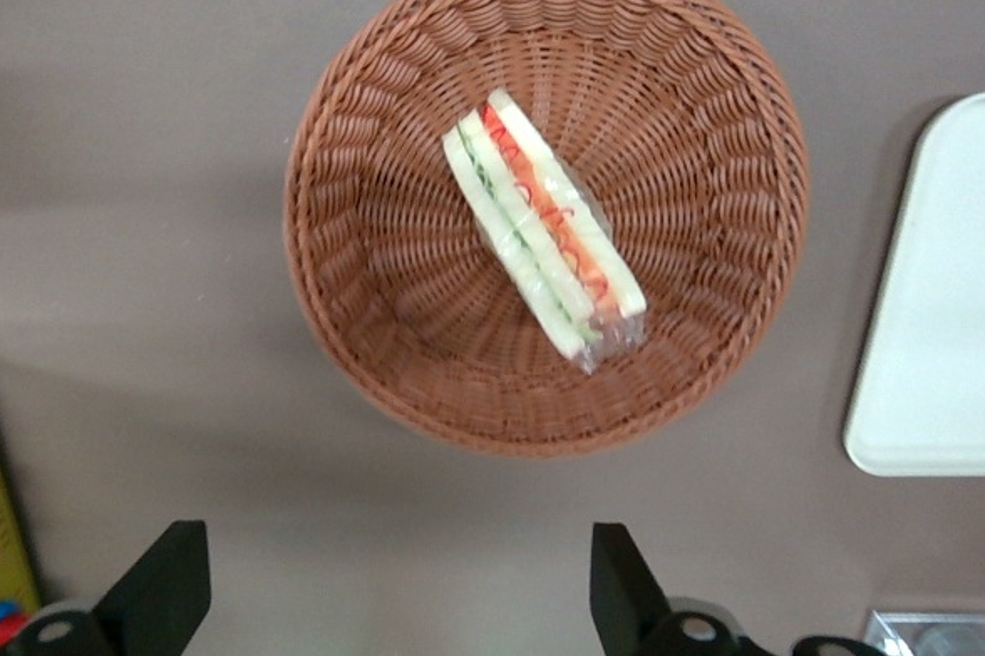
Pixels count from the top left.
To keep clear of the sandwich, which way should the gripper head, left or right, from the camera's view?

left

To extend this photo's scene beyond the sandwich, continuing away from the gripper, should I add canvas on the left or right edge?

right

